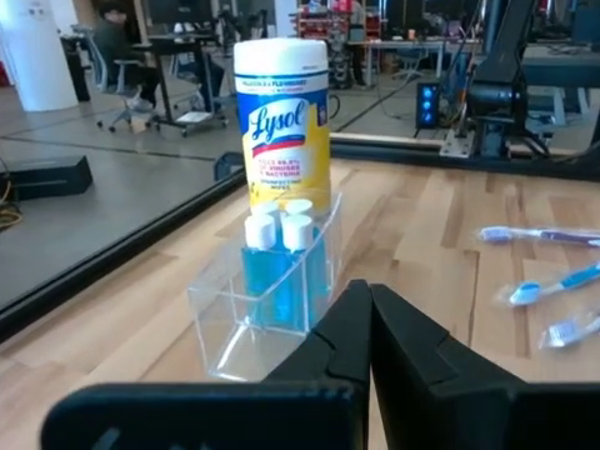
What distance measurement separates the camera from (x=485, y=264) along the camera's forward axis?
0.404m

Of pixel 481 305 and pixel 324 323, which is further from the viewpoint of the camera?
pixel 481 305

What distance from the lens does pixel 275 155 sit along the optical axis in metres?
0.466

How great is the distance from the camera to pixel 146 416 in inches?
1.44

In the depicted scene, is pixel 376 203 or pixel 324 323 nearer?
pixel 324 323

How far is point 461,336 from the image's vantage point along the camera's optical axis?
312 millimetres

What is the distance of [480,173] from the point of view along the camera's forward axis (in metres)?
0.647

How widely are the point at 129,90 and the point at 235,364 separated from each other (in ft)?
14.143

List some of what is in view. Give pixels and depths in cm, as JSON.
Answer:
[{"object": "station", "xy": [263, 314], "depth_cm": 31.9}]

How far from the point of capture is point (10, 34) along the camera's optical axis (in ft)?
15.193

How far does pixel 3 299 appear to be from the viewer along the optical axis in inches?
75.18

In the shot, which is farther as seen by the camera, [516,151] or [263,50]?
[516,151]

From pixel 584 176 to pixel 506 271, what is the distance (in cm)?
33.8

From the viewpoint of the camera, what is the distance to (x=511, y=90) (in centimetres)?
58.0

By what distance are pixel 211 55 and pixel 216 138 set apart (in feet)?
3.475

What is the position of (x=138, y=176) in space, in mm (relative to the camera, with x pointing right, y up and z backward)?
(-1290, 385, -3350)

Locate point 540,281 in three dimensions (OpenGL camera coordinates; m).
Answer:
(0.231, -0.055, -0.369)

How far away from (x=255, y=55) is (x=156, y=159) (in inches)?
140.65
